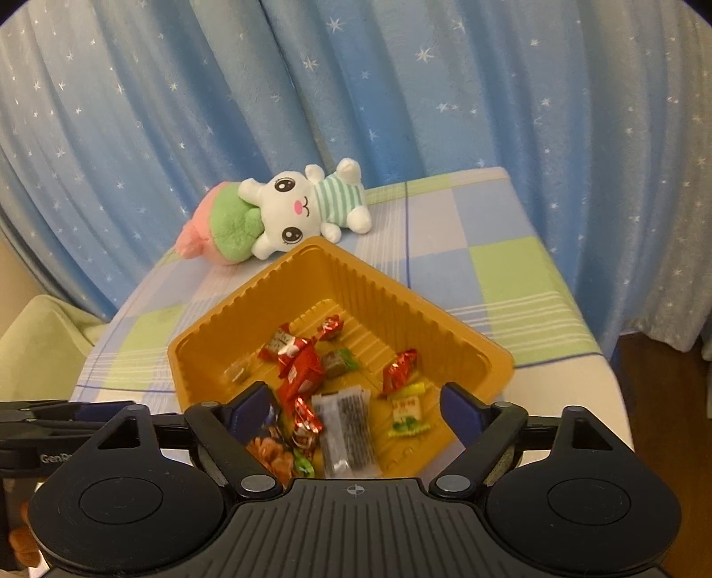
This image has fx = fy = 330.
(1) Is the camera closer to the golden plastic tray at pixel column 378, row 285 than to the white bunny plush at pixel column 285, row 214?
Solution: yep
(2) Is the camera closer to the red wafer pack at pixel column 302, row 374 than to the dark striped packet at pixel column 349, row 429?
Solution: nope
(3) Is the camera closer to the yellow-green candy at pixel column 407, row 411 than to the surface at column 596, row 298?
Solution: yep
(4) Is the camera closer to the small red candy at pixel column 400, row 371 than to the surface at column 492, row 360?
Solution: nope
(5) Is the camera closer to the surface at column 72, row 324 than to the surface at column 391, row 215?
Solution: nope
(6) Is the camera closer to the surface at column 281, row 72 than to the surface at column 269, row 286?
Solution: nope
